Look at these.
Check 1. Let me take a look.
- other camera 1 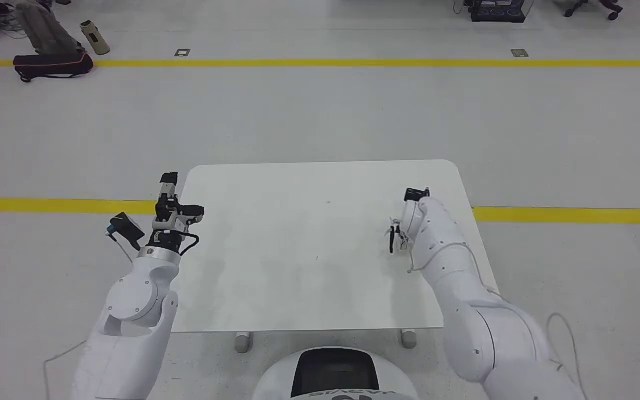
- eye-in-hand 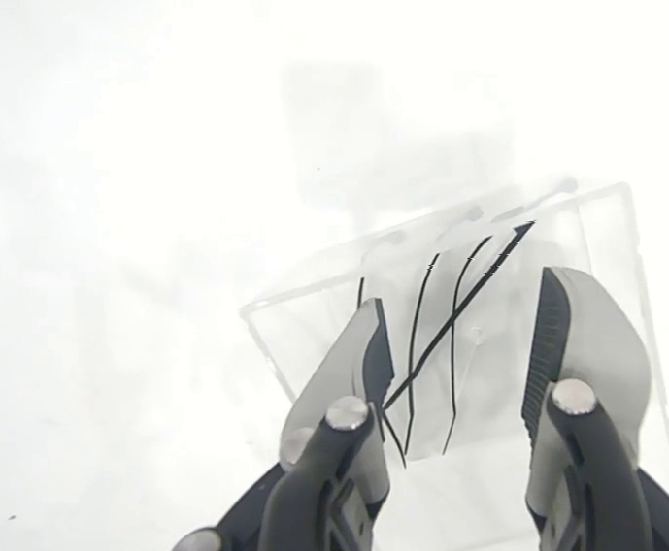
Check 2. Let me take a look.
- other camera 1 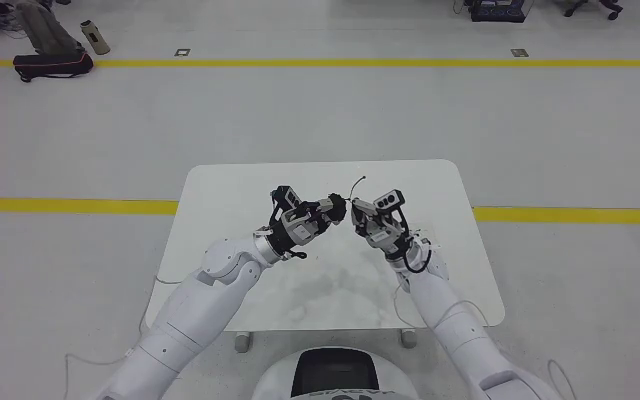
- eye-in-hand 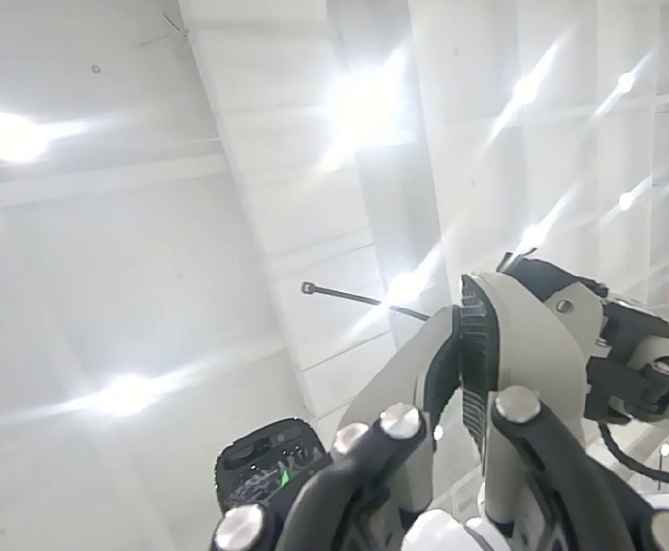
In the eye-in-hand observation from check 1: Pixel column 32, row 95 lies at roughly 6.1 inches from the camera.
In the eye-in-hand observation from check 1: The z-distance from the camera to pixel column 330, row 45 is 5.0 inches.
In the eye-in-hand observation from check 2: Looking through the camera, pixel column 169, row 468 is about 113.6 inches away.
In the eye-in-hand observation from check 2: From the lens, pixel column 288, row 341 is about 113.3 inches away.
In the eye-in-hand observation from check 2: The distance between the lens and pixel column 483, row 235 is 136.8 inches.
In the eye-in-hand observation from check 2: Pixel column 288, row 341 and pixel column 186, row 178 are 42.3 inches apart.
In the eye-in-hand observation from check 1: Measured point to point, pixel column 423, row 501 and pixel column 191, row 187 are 5.8 inches apart.
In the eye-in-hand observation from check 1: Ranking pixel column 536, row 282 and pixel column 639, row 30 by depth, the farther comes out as pixel column 536, row 282.
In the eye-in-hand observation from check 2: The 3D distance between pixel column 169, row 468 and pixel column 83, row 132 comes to 73.3 inches.
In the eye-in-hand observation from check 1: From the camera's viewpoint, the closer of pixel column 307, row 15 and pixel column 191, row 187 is pixel column 307, row 15.
